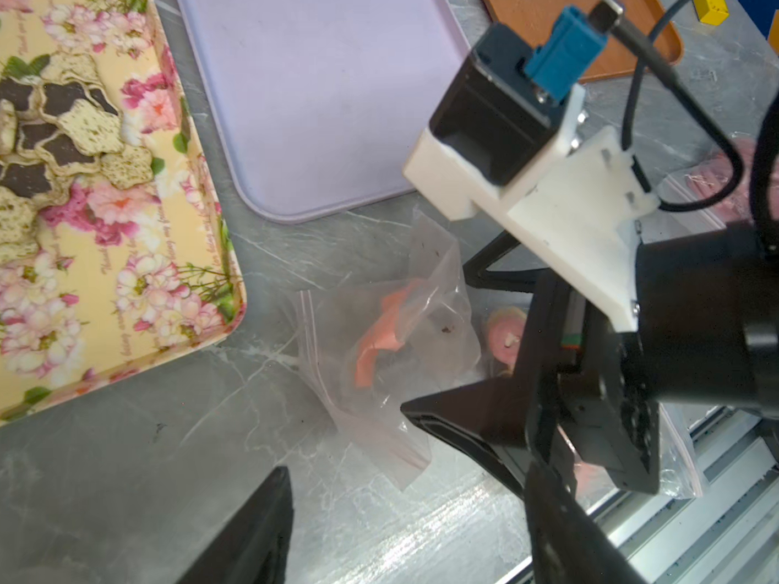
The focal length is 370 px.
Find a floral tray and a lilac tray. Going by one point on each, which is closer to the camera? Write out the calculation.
Floral tray: at (127, 293), depth ≈ 22.1 cm
Lilac tray: at (330, 45), depth ≈ 30.8 cm
Compare the depths: 22.1 < 30.8
Closer to the camera: floral tray
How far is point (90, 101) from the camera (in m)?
0.228
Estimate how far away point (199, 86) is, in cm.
27.1
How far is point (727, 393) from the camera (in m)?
0.120
